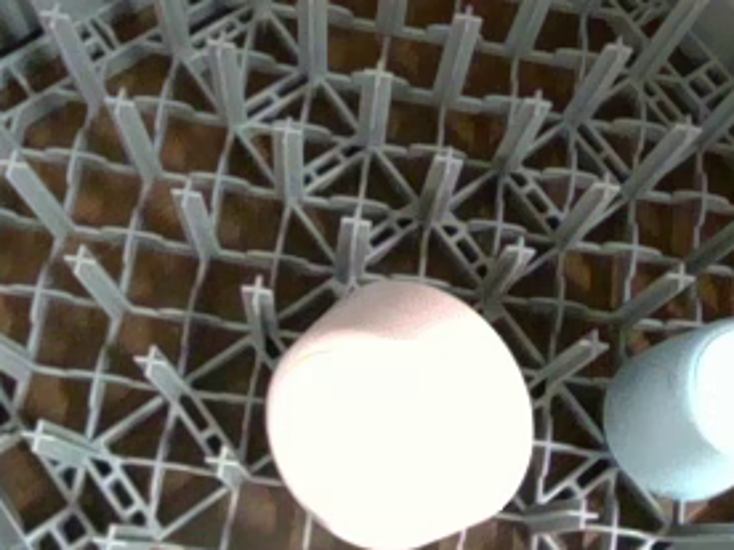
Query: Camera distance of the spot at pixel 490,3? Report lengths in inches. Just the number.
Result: 20.2
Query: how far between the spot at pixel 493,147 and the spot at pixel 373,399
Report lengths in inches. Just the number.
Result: 7.7
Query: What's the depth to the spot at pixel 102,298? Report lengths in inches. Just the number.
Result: 16.8
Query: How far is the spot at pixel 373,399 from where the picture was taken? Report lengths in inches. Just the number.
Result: 14.1
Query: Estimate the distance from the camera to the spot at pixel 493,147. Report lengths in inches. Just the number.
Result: 19.4
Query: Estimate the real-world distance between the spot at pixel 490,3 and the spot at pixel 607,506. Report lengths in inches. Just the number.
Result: 11.6
